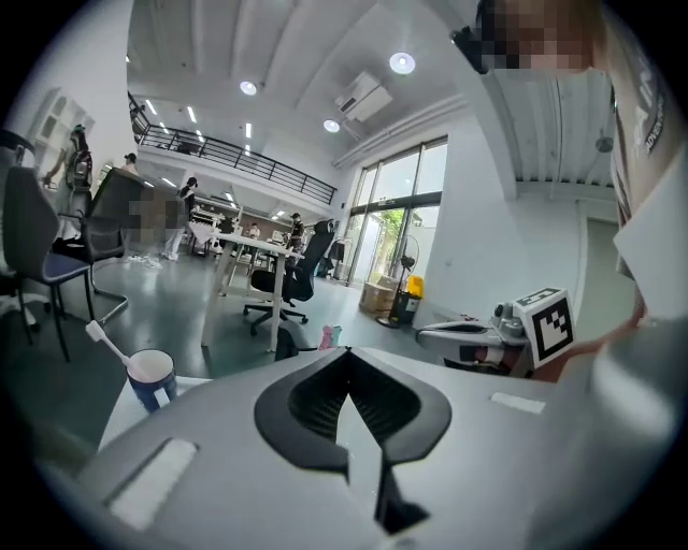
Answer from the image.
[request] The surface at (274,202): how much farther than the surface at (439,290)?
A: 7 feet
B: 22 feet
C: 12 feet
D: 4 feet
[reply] C
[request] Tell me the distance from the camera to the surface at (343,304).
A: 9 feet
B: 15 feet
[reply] A
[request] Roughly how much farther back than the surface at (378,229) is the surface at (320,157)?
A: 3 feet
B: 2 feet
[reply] A
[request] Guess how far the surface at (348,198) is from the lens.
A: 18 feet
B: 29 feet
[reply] A
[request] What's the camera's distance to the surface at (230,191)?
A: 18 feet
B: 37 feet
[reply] A
